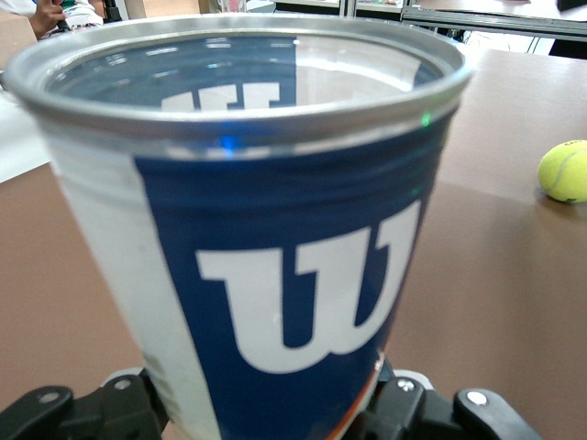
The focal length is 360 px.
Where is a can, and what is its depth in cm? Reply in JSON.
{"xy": [245, 159], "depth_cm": 5.7}
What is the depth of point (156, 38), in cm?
11.6
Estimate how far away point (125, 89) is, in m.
0.109
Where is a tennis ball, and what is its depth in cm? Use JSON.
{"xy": [563, 165], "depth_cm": 36.0}
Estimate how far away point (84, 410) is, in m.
0.104
